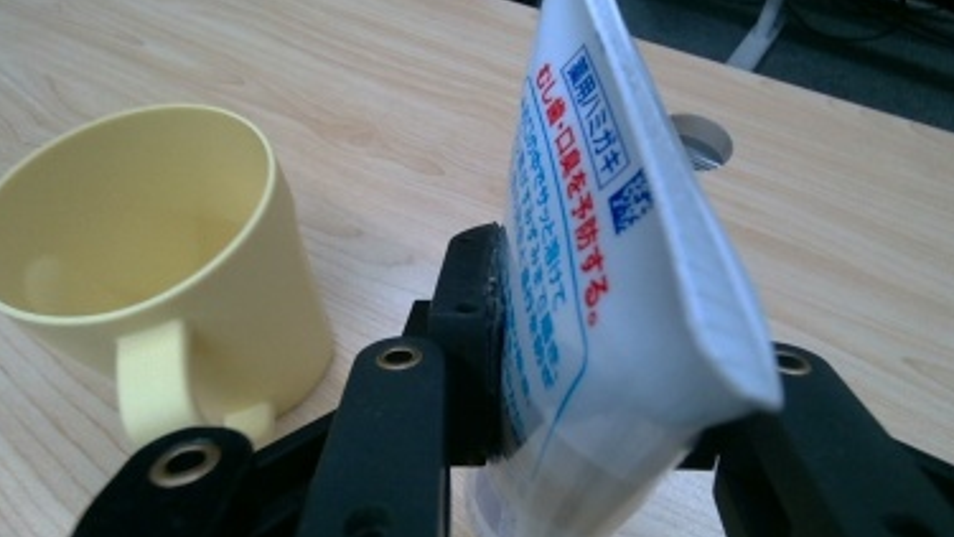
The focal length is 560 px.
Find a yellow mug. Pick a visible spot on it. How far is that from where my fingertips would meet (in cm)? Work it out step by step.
Where the fingertips would meet: pixel (559, 286), depth: about 11.2 cm
Yellow mug: pixel (156, 265), depth: about 22.3 cm
Ahead = object depth - fingertip depth = 22.3 - 11.2 = 11.1 cm
Right of the fingertips: about -15.4 cm
Down from the fingertips: about -0.2 cm
Straight-line distance = sqrt(ahead^2 + right^2 + down^2) = sqrt(11.1^2 + (-15.4)^2 + (-0.2)^2) = 19.0 cm
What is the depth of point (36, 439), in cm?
22.1
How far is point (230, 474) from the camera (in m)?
0.058
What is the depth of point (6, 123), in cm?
33.8
